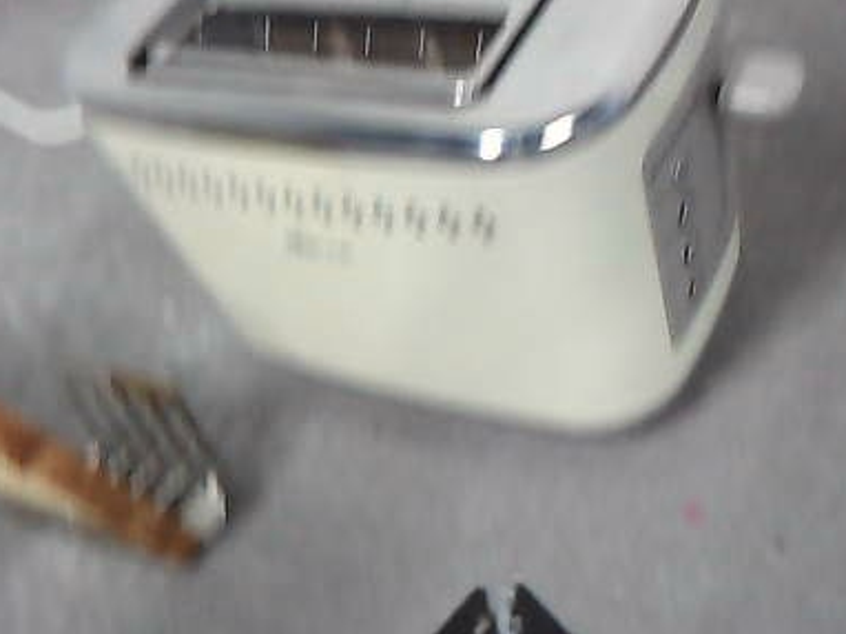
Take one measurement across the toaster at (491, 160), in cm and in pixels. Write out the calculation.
Real size ≈ 25.0 cm
Endpoints: (108, 155), (730, 164)
Apparent size = sqrt((730 - 108)^2 + (164 - 155)^2) = 622 px
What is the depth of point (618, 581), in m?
0.41
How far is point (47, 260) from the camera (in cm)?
63.7
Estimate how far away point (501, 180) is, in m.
0.32
